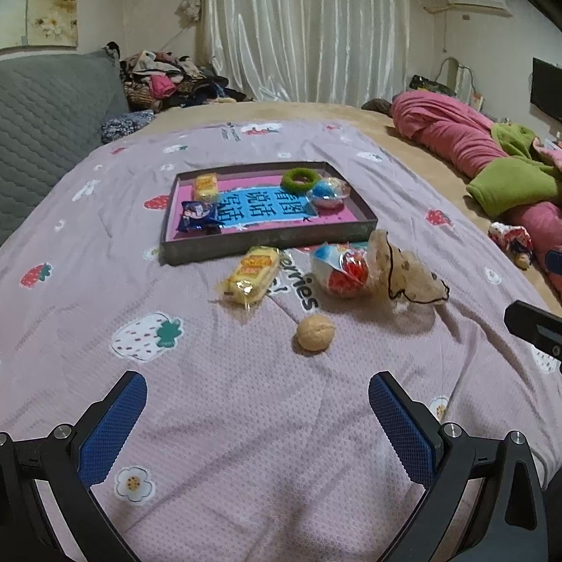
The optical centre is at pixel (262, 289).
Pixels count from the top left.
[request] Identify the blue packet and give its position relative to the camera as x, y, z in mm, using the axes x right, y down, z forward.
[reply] (-87, -116, 364)
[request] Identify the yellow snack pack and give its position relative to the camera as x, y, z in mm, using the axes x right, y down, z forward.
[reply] (-7, -24, 281)
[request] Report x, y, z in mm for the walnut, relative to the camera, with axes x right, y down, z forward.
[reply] (48, 32, 227)
